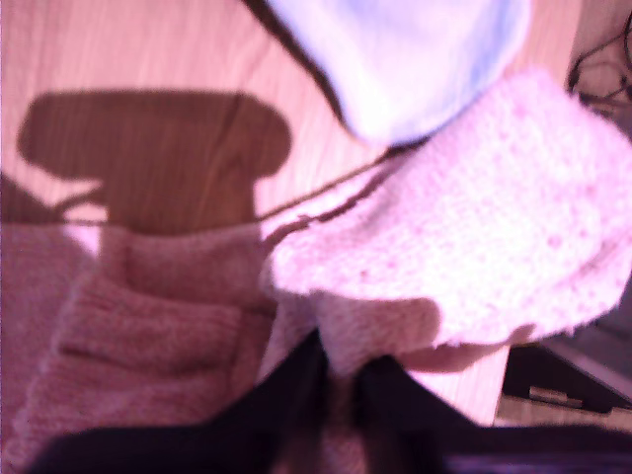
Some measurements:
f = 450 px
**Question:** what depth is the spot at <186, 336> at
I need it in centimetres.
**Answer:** 13.6

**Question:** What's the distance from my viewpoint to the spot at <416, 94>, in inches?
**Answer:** 6.3

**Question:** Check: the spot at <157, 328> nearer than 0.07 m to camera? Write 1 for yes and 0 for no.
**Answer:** 0

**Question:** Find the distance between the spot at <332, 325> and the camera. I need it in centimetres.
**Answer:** 10.8

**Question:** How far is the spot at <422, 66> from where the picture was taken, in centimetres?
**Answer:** 16.0

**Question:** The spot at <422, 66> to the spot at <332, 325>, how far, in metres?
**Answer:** 0.103

